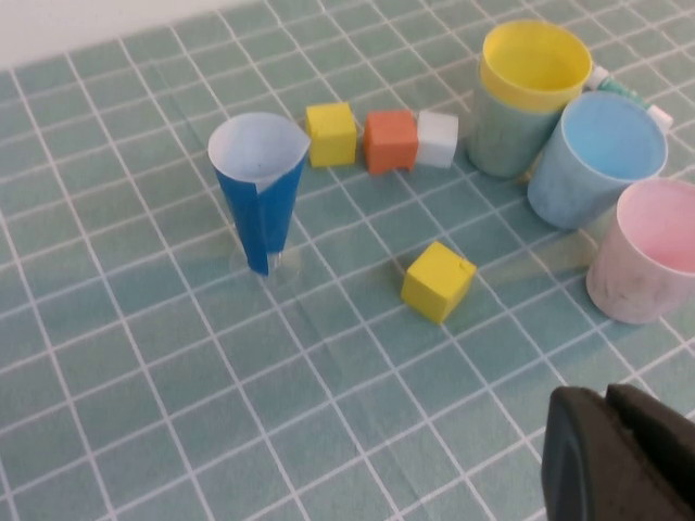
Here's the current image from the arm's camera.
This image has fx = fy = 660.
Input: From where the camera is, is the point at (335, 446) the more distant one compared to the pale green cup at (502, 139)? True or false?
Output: False
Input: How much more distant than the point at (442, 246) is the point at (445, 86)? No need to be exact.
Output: Approximately 15 centimetres
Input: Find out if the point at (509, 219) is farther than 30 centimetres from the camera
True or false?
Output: True
